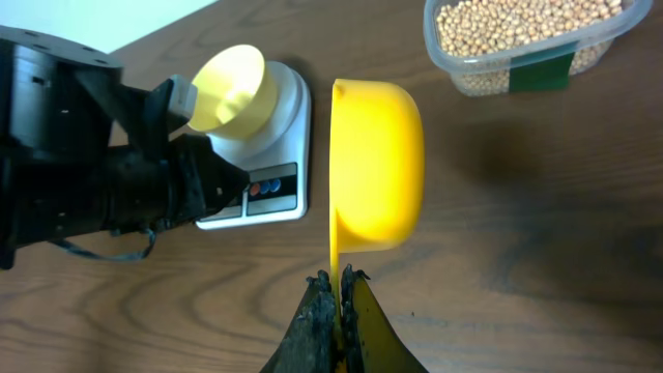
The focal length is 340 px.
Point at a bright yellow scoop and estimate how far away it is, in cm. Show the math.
Position in the image: (376, 141)
Edge pixels: (330, 202), (421, 202)
Span in the image = 421 − 330 = 91 px
Real span ≈ 2.9 cm
Depth = focal length × real span ÷ span in the image = 340 × 2.9 ÷ 91 = 10.8 cm
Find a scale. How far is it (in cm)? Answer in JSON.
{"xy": [270, 154], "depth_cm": 39.7}
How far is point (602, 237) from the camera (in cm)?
25.0
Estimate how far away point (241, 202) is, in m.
0.394
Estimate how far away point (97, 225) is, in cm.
22.3
